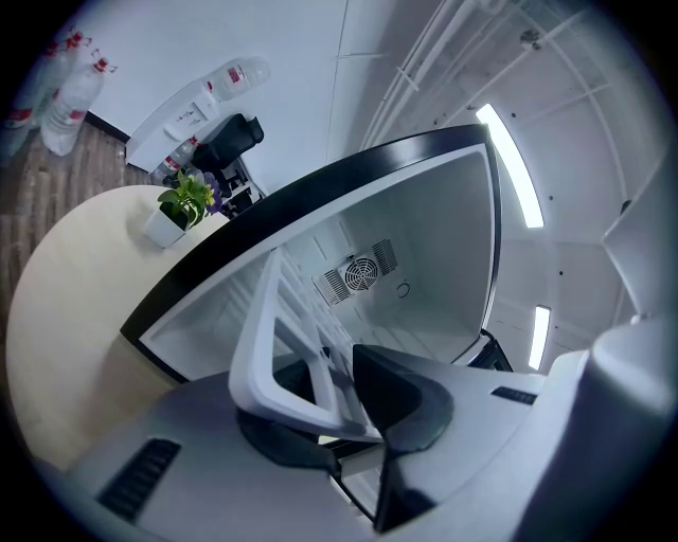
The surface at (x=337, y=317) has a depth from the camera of 40.6 cm.
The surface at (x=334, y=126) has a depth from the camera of 214.1 cm.
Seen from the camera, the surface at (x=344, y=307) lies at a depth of 40.0 cm.
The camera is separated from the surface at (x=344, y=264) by 34.8 cm.
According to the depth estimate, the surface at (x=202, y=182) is 20.4 cm from the camera.
